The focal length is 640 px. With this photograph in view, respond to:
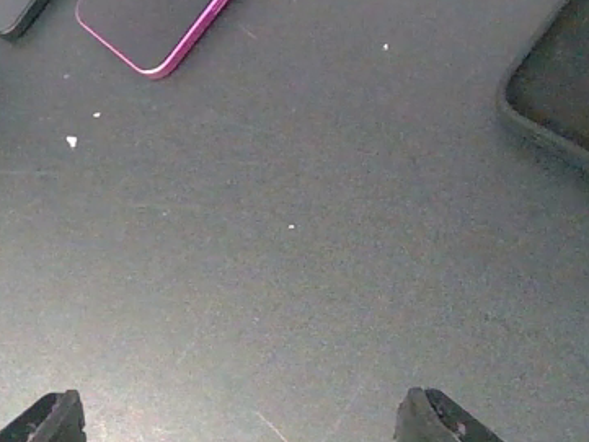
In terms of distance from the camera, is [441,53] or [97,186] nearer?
[441,53]

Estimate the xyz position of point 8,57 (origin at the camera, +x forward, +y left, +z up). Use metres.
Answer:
(0.327, 0.154, 0.088)

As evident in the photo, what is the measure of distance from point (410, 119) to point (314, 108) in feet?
0.131

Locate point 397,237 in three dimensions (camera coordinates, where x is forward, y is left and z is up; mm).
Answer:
(247, -38, -6)

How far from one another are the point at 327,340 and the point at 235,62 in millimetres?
128

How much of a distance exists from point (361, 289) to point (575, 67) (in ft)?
0.366

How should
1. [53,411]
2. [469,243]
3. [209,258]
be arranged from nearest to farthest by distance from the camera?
1. [53,411]
2. [469,243]
3. [209,258]

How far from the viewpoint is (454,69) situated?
0.255m

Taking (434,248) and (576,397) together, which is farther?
(434,248)

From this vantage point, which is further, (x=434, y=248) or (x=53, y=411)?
(x=434, y=248)

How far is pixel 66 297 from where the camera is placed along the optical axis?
28.4 cm

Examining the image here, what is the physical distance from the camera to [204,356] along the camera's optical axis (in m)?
0.258

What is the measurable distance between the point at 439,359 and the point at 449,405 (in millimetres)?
151

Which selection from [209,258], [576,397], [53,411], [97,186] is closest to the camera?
[53,411]

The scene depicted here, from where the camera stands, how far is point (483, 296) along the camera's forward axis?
0.233m

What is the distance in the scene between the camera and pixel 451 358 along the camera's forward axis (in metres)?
0.232

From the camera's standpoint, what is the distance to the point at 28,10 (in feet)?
1.061

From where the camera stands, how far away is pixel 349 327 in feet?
0.801

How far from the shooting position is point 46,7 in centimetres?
32.7

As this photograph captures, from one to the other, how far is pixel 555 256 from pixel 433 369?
0.187 feet

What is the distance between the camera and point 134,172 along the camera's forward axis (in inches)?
11.33

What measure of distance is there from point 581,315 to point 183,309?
14.8 cm

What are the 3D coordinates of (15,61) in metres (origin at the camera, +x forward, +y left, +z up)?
(0.326, 0.149, 0.086)
